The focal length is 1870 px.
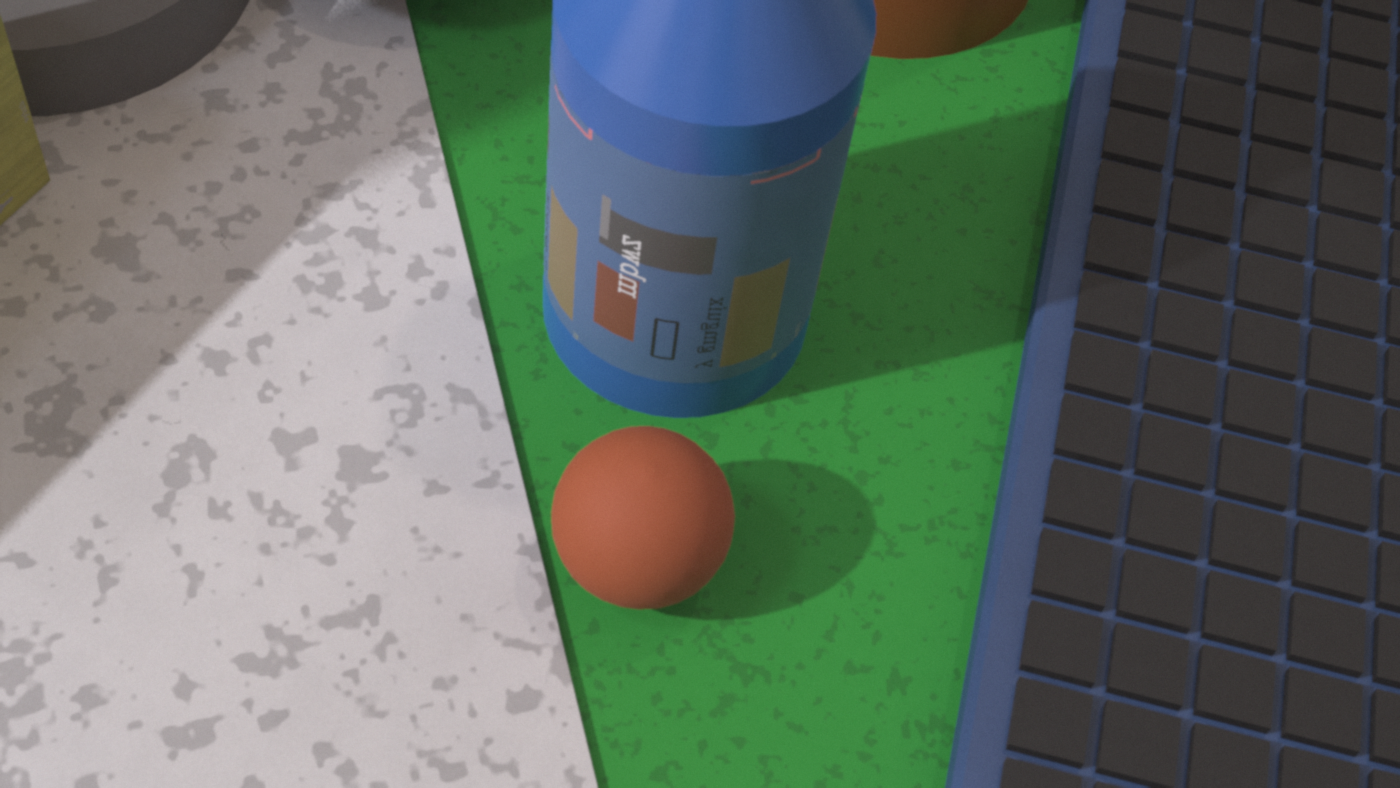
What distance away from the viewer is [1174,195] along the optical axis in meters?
0.478

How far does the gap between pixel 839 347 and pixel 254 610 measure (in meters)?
0.154

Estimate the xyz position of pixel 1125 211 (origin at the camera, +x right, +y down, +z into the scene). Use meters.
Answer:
(0.108, -0.046, 0.473)

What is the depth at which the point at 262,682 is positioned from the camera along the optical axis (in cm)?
39.7

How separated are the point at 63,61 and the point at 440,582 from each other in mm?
168

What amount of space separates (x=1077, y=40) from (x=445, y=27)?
0.177 m

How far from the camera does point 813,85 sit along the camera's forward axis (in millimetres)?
365

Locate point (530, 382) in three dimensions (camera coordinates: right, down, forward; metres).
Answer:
(-0.041, -0.003, 0.448)

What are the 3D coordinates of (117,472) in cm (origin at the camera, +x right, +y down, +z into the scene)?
(-13.1, 1.8, 42.2)

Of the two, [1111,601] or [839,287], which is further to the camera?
[839,287]

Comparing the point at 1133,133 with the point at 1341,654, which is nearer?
the point at 1341,654

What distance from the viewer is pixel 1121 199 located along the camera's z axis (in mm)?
475

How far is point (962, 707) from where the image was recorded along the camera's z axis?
0.402 meters

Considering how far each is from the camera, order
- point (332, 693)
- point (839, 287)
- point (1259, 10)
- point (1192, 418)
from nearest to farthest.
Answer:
point (332, 693) < point (1192, 418) < point (839, 287) < point (1259, 10)

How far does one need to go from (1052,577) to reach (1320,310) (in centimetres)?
10.9

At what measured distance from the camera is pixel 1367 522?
1.402ft

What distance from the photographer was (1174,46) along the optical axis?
0.508m

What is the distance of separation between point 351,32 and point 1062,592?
9.54 inches

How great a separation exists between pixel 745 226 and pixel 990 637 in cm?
10.4

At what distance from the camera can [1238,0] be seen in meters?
0.521

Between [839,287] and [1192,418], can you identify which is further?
[839,287]

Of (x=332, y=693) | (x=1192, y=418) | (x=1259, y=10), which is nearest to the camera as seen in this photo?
(x=332, y=693)

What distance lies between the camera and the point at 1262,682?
15.82 inches
